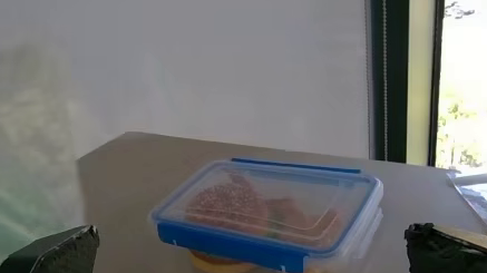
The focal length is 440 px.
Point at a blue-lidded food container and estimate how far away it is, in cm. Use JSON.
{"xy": [304, 221], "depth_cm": 36.7}
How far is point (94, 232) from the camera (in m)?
0.102
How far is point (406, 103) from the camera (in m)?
0.705
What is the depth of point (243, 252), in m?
0.363
